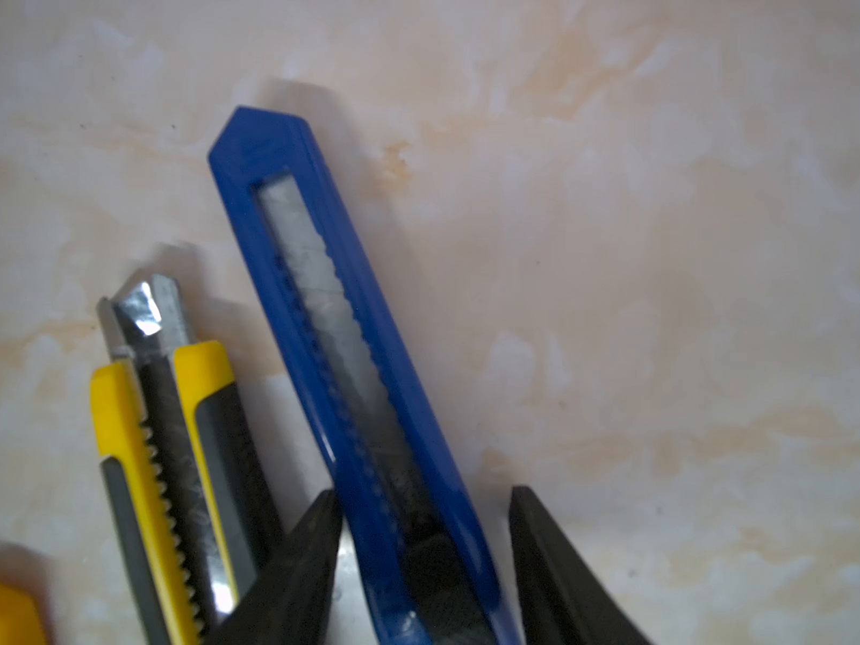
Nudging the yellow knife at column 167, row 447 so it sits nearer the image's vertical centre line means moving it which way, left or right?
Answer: right
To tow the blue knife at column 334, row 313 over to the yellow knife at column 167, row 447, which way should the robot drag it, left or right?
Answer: left
